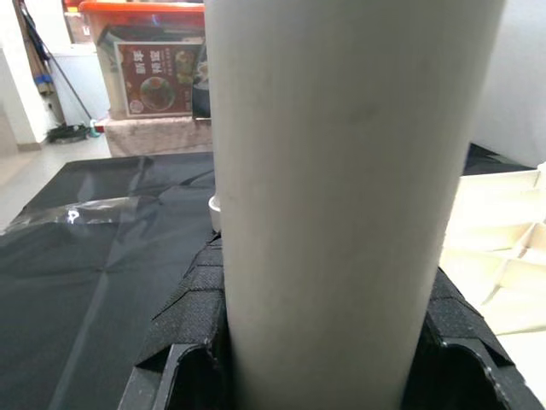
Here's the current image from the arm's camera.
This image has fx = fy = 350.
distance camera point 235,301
2.3 inches

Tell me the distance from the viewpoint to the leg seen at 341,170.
2.0 inches

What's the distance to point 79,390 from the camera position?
9.7 inches

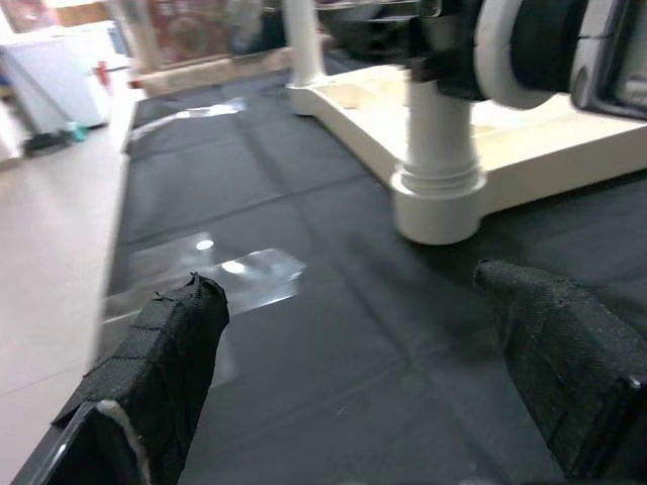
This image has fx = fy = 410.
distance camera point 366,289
9.7 inches

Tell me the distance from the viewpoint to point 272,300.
9.9 inches

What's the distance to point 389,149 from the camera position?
13.0 inches

